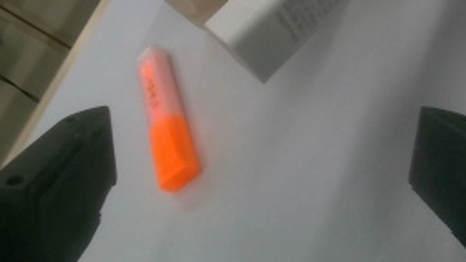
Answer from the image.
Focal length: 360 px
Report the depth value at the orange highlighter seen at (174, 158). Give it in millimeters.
The depth is 196 millimeters.
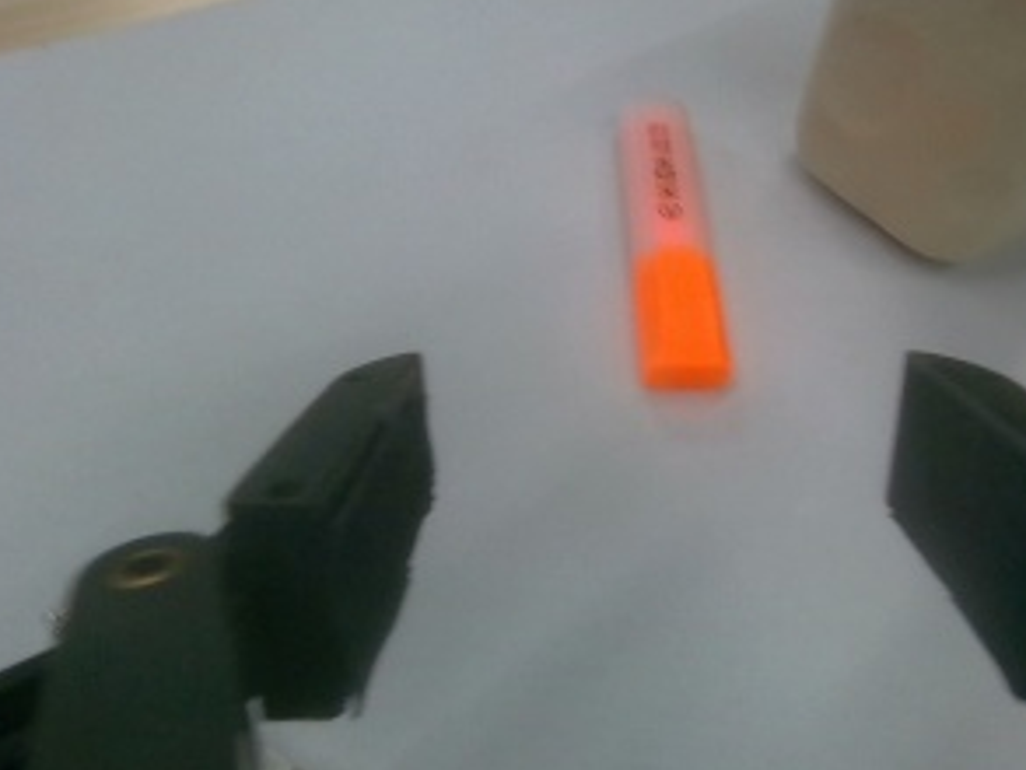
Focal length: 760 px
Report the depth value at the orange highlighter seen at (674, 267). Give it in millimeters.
The depth is 215 millimeters.
